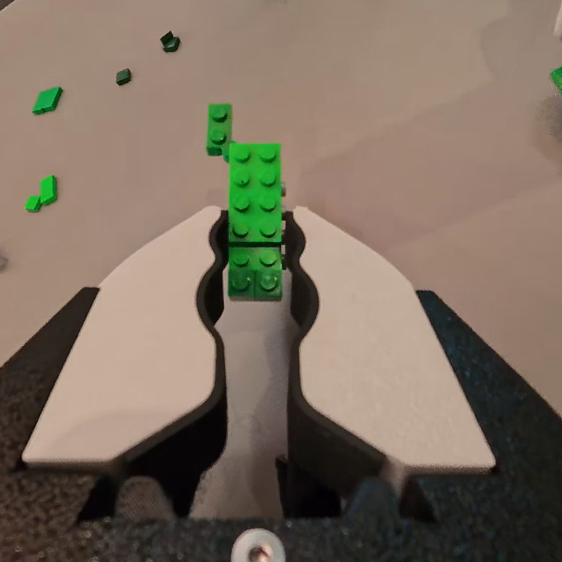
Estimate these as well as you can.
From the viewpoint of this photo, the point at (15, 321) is 200 millimeters away.
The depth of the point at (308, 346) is 83 millimeters.
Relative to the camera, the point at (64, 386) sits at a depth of 73 millimeters.
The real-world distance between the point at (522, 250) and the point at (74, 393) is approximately 132 millimeters.
